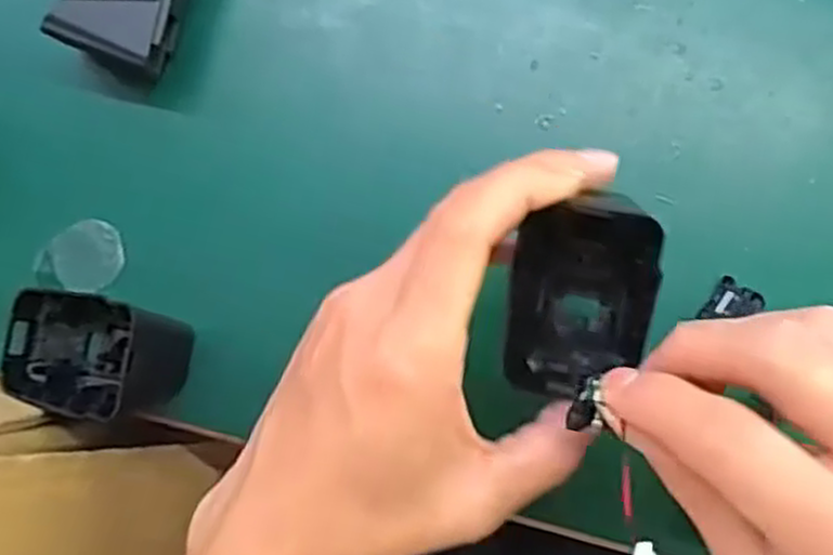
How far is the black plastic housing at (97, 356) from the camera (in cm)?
32.7
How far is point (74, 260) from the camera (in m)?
0.34
